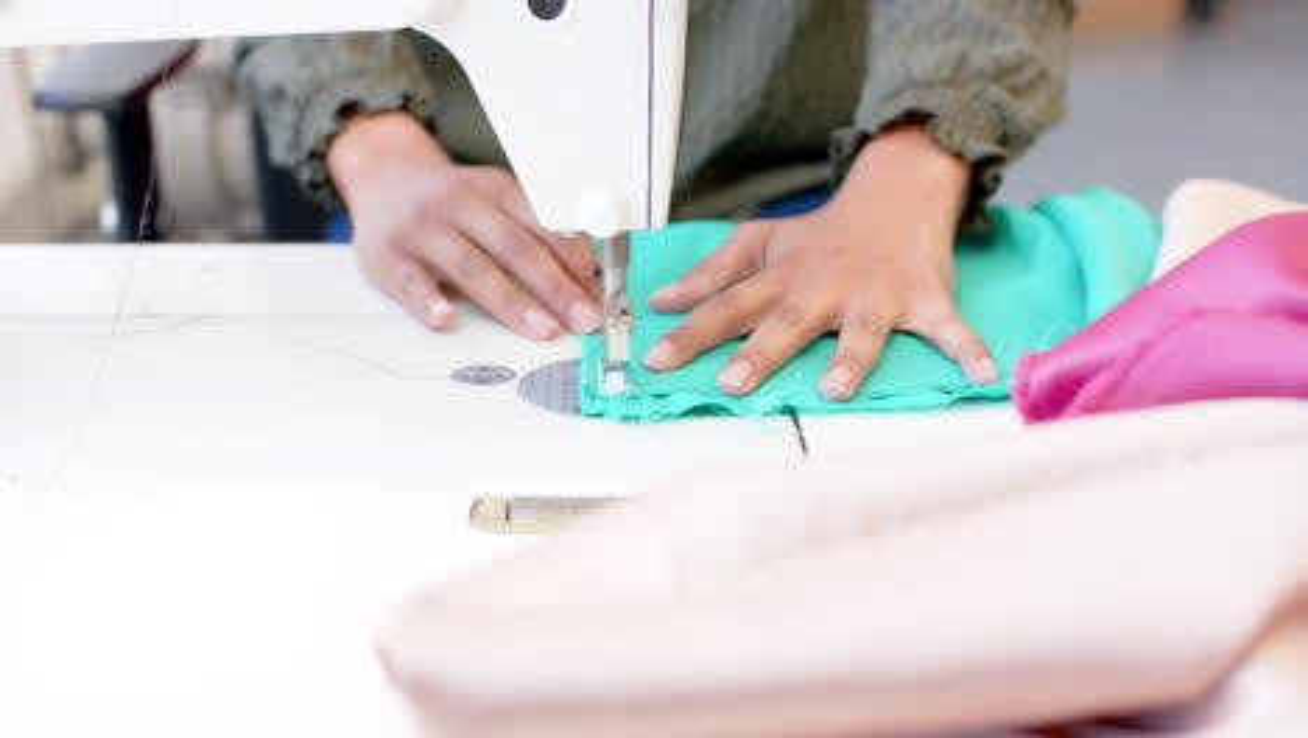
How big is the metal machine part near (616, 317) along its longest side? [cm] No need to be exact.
7 centimetres
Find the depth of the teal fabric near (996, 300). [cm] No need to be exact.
112 centimetres
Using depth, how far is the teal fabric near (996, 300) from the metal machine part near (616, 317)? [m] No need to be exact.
0.21 metres
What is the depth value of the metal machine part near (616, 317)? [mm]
1018 millimetres
